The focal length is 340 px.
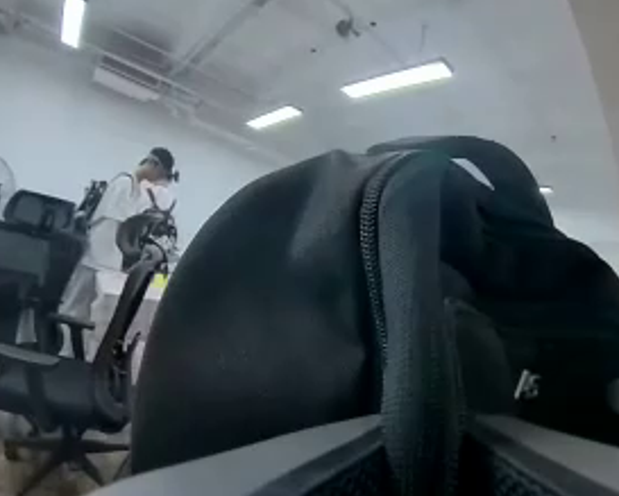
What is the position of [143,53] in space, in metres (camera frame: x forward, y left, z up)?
(4.392, 2.362, 2.546)

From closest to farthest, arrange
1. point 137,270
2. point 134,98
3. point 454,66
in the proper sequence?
point 137,270
point 454,66
point 134,98

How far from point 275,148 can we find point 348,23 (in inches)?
150.44

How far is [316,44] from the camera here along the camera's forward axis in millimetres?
3856

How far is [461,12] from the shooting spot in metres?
2.612

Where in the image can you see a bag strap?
[413, 327]

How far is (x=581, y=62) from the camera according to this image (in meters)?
2.482

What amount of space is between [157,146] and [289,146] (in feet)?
7.119

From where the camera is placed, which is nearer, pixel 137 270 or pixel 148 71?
pixel 137 270

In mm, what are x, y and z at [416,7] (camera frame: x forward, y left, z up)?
(2773, -860, 2319)

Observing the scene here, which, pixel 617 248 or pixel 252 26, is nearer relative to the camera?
pixel 252 26

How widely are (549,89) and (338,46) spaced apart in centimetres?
259.5

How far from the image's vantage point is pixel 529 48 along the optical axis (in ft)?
8.783

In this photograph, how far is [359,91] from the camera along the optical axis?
10.454 ft

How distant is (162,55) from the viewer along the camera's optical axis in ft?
14.770

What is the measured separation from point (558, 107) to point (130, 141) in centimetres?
596.1

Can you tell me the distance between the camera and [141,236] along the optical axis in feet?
4.580

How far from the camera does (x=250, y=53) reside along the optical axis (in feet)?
14.405
